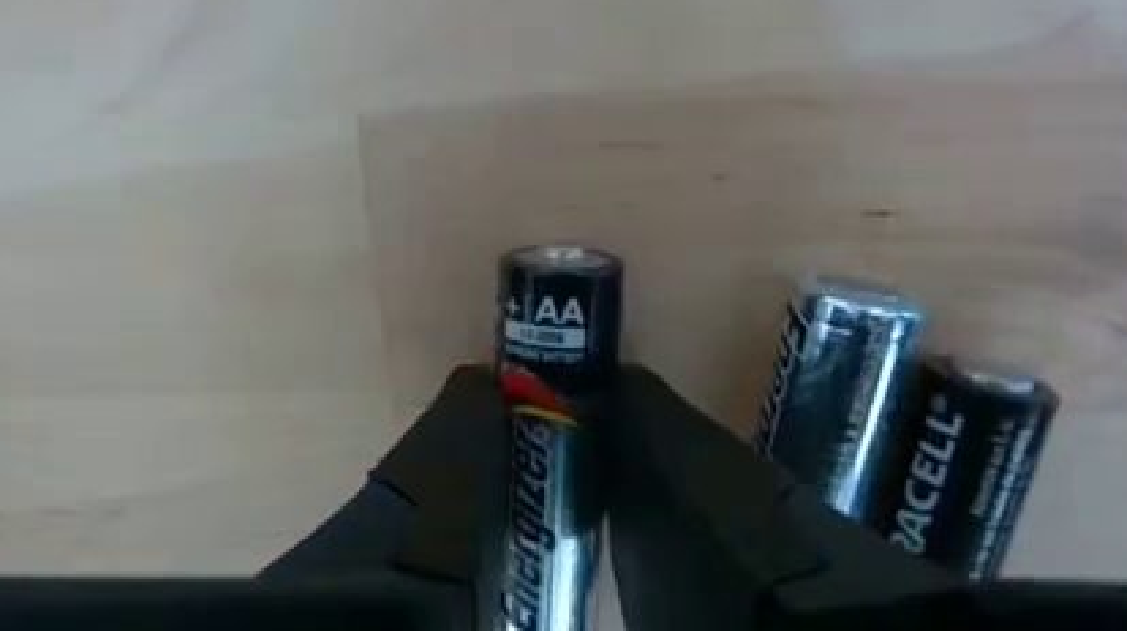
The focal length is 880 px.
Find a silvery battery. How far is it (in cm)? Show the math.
Pixel: (853, 322)
Opposite edges: (772, 378), (896, 409)
Apparent span = √((896 − 772)² + (409 − 378)²) = 128 px
Real span ≈ 1.2 cm
Distance = focal length × real span ÷ apparent span = 880 × 1.2 ÷ 128 = 8.2 cm
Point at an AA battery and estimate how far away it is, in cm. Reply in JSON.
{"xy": [556, 278], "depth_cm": 9.0}
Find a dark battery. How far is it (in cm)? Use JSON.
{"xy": [978, 414], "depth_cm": 8.6}
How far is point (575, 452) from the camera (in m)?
0.093
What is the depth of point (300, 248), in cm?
9.9
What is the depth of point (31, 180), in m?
0.101
